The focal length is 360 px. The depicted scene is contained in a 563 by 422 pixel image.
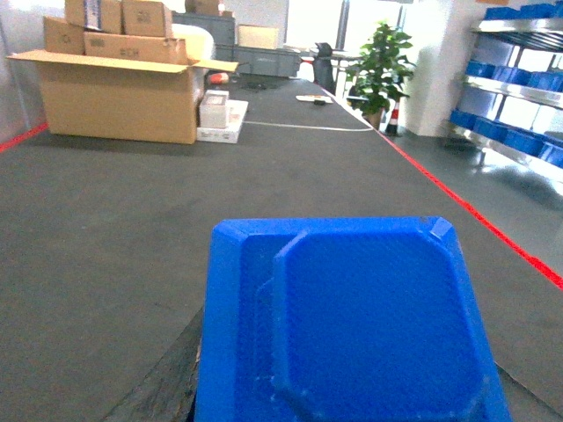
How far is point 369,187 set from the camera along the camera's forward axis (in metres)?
1.025

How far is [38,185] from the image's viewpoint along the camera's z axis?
83.5 centimetres

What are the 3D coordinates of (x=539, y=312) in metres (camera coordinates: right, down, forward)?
(0.420, 0.158, 0.597)

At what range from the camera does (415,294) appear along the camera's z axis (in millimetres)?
64

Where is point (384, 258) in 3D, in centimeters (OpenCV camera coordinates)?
(1.7, 0.7, 6.5)

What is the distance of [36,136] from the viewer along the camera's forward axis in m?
1.128

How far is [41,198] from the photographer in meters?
0.785

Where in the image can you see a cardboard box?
(119, 98)

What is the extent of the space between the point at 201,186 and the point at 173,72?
1.141 ft

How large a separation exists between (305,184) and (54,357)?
0.710 meters

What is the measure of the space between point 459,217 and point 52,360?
884 millimetres

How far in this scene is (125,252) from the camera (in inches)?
25.04

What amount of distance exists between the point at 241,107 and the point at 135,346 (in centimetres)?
131.0

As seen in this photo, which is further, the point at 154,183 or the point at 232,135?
the point at 232,135

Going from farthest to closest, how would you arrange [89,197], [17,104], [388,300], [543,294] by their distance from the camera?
[17,104], [89,197], [543,294], [388,300]

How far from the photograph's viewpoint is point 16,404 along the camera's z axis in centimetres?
37.7

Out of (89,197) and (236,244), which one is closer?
(236,244)

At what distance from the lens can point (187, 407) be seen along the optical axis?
0.064 m
